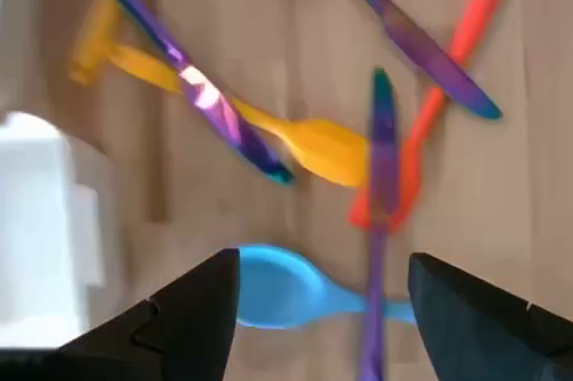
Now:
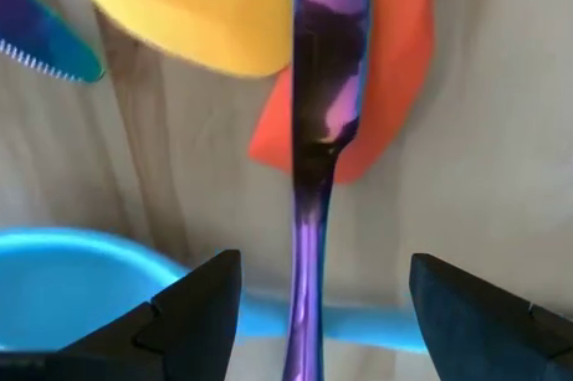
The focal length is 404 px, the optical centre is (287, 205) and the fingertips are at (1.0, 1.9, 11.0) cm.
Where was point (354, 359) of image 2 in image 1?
[398, 340]
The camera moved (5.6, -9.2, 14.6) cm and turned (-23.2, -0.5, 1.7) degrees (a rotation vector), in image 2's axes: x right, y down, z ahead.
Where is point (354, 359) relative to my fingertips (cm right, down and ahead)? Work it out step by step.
Same point in image 1: (398, 340)
Lens distortion: small
With the camera's turn undone = (398, 340) rotated by (23.2, 0.5, -1.7) degrees = (398, 169)
Parallax in y = 169 - 359 = -190 px
Pixels from centre = 169 - 205 = -36 px
Depth = (focal length * move down - pixels from centre * move ahead) / parallax = (404 * (-9.2) - (-36) * 14.6) / (-190) = (-3716.8 - (-525.6)) / (-190) = -3191.2 / (-190) = 16.8 cm
Right of the camera = (x - centre x) * depth / focal length = (354 - 287) * 16.8 / 404 = 2.8 cm
Down from the camera = (y - centre y) * depth / focal length = (359 - 205) * 16.8 / 404 = 6.4 cm
From the fingertips = (right, down, depth) - fingertips = (2.8, 6.4, 16.8) - (1.0, 1.9, 11.0) = (1.8, 4.5, 5.8) cm
Between the fingers? no
